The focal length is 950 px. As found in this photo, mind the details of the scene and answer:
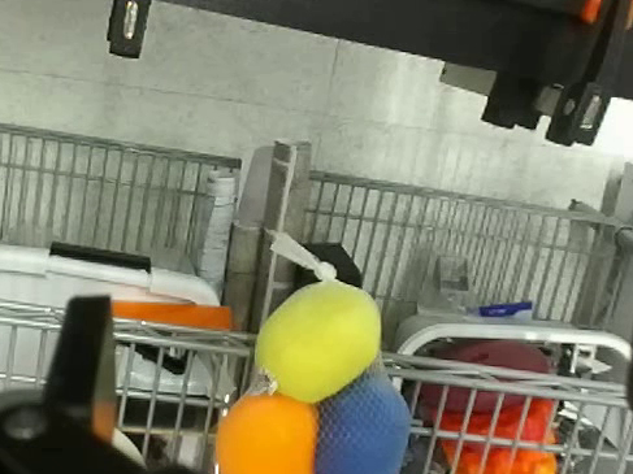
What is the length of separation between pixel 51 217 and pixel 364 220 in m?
0.42

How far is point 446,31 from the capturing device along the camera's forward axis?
0.57 m

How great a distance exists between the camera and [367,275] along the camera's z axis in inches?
51.60

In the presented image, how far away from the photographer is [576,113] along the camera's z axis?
0.55 m

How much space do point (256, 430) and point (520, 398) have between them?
52.8cm

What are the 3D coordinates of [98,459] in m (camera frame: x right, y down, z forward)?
(-0.025, 0.025, 0.105)

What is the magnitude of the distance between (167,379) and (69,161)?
0.39 meters

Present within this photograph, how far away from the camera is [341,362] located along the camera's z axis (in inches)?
23.44

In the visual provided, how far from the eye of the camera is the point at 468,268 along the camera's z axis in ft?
4.30

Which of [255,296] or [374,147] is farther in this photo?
[374,147]

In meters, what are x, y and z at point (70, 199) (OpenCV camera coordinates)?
(-0.334, -0.051, 1.265)

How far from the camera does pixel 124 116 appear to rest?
1283mm

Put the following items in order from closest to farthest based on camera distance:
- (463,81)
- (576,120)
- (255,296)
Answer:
1. (576,120)
2. (463,81)
3. (255,296)

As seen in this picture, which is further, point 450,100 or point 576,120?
point 450,100

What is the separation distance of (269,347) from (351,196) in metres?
0.69

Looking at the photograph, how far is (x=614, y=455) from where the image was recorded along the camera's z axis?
43.31 inches

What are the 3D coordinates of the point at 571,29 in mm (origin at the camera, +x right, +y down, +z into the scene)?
(146, -121, 574)

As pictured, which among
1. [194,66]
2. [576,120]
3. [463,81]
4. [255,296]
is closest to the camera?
[576,120]

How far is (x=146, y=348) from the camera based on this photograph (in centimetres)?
100.3

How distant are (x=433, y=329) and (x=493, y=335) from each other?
69 millimetres

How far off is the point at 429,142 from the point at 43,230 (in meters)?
0.55

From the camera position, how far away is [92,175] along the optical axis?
1257 millimetres
